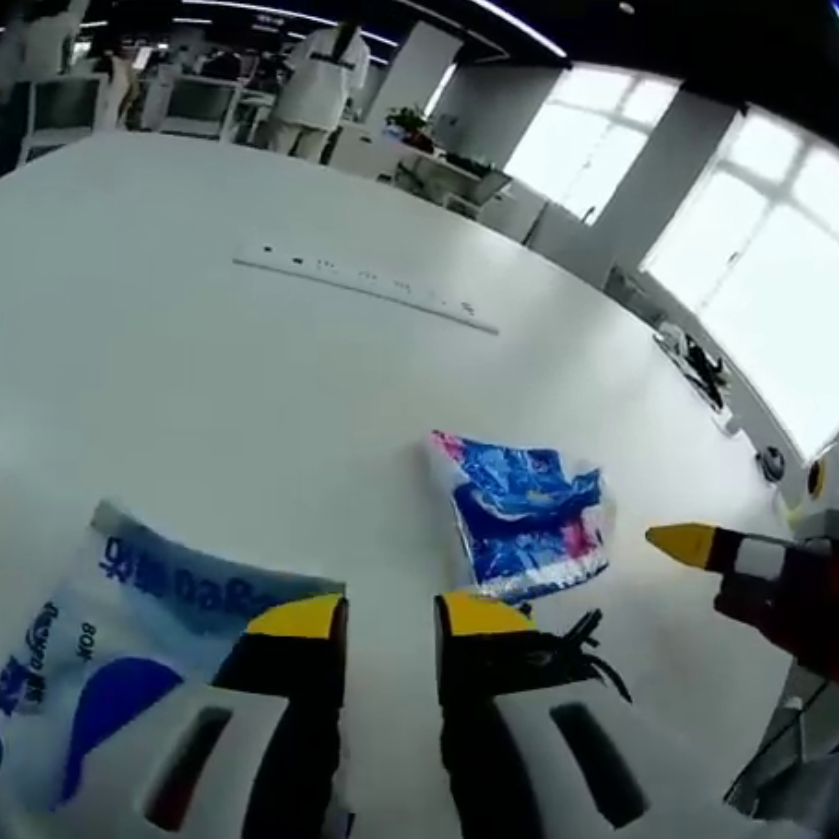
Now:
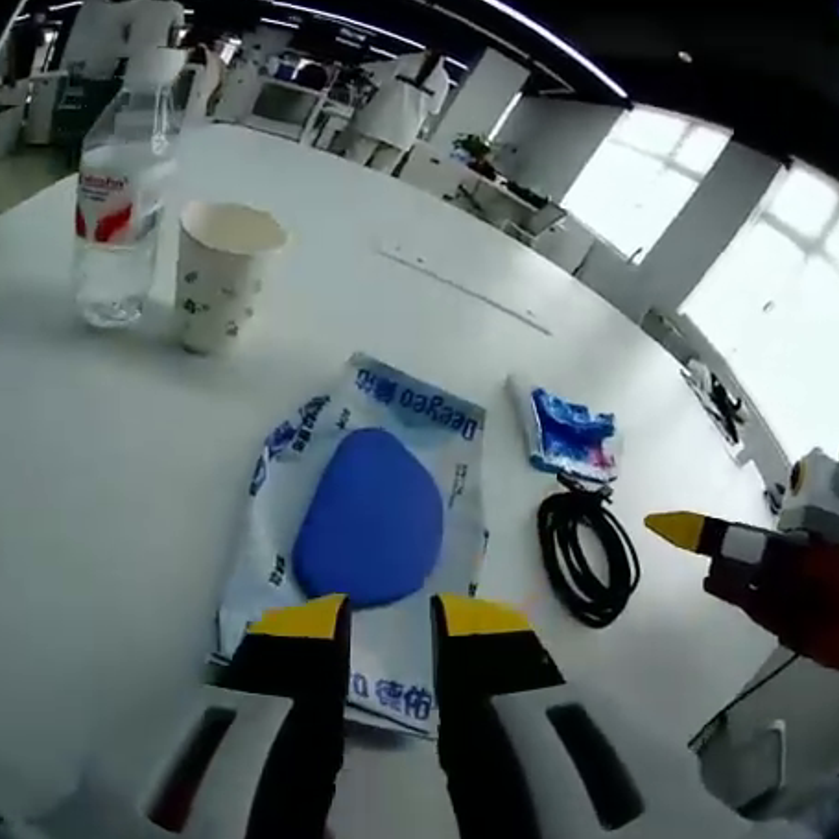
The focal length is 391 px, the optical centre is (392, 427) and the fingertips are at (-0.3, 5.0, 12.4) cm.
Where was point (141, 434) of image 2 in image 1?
out of view
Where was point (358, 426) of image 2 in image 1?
[108, 654]
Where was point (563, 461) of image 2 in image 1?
[516, 581]
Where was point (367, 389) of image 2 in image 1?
[124, 575]
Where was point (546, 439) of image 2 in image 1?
[485, 555]
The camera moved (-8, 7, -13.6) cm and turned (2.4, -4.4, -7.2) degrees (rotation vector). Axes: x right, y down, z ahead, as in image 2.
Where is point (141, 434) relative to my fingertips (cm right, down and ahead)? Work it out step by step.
Same point in image 1: out of view, so can't triangulate
Estimated depth ≈ 17.3 cm
Right of the camera ≈ -13.1 cm
Down from the camera ≈ 0.4 cm
Offset = (right, down, depth) − fingertips = (-13.1, 0.4, 17.3) − (-0.3, 5.0, 12.4) = (-12.8, -4.6, 4.9) cm
Between the fingers? no
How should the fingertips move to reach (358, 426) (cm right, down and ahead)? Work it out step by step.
Same point in image 1: (108, 654)
Lens distortion: too large to triangulate
Estimated depth ≈ 23.2 cm
Right of the camera = (x − centre x) × depth / focal length = (358 − 392) × 23.2 / 391 = -2.0 cm
Down from the camera = (y − centre y) × depth / focal length = (426 − 427) × 23.2 / 391 = -0.1 cm
Offset = (right, down, depth) − fingertips = (-2.0, -0.1, 23.2) − (-0.3, 5.0, 12.4) = (-1.7, -5.1, 10.8) cm
Between the fingers? no
